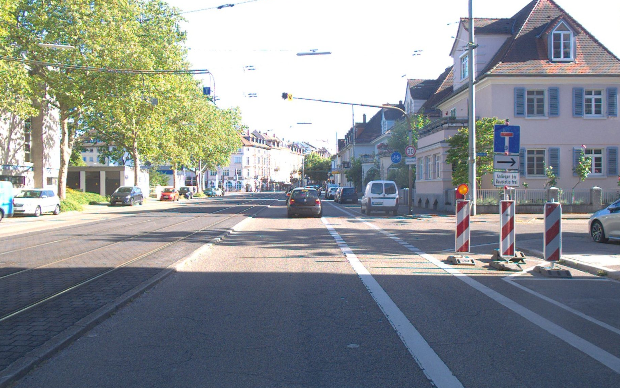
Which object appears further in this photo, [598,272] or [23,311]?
[598,272]

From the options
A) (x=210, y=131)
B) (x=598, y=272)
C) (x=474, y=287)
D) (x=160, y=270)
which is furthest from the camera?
(x=210, y=131)

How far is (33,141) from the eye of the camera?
42.3 metres

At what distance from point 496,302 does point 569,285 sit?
2174 millimetres

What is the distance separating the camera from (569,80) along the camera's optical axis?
29.5m

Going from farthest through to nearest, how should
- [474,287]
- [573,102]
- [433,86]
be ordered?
[433,86] > [573,102] > [474,287]

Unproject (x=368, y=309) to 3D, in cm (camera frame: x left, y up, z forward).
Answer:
(-75, -140, 699)

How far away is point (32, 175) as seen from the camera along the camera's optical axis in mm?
41867

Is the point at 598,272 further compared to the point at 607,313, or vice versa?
the point at 598,272

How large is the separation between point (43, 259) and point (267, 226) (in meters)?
10.4

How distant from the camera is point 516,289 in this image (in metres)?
8.50

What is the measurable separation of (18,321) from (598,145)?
30.6m

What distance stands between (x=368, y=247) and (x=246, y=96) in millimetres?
14920

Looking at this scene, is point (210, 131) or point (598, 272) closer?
point (598, 272)

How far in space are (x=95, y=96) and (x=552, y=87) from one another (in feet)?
92.6

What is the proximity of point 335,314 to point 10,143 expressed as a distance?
3888cm

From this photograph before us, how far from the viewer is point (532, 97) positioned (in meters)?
29.7

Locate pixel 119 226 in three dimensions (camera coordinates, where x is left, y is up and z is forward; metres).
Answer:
(6.69, -1.10, 19.31)

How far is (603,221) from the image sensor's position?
15395 mm

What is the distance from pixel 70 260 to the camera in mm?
10646

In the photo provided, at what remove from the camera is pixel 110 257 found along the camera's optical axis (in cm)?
1110

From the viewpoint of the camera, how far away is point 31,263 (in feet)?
33.2

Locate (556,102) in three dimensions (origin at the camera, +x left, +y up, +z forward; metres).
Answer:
(-13.37, 4.71, 29.51)
